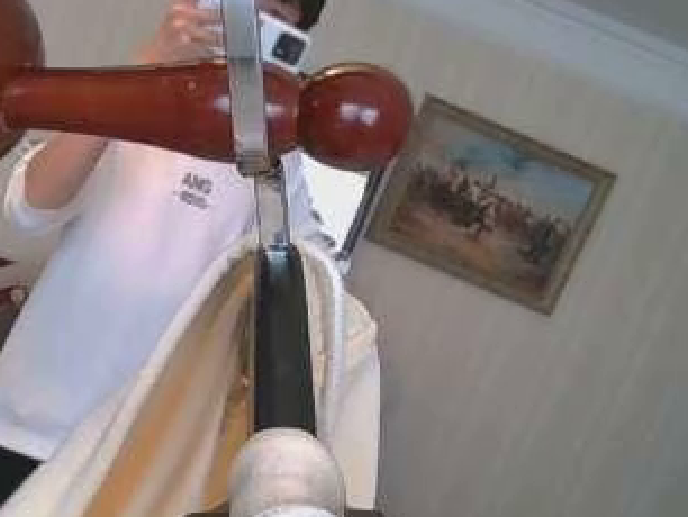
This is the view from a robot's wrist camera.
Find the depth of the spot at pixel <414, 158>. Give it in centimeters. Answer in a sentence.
The spot at pixel <414, 158> has a depth from the camera of 352.0 centimeters.
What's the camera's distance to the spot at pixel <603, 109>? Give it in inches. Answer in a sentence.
The distance between the lens and the spot at pixel <603, 109> is 141.8 inches.
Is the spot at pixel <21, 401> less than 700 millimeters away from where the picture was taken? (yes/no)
No
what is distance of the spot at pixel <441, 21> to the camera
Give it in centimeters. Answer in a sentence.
In camera coordinates, the spot at pixel <441, 21> has a depth of 351.7 centimeters.
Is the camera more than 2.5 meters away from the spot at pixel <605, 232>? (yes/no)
Yes
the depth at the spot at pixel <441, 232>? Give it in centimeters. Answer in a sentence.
The distance between the lens and the spot at pixel <441, 232> is 356.1 centimeters.
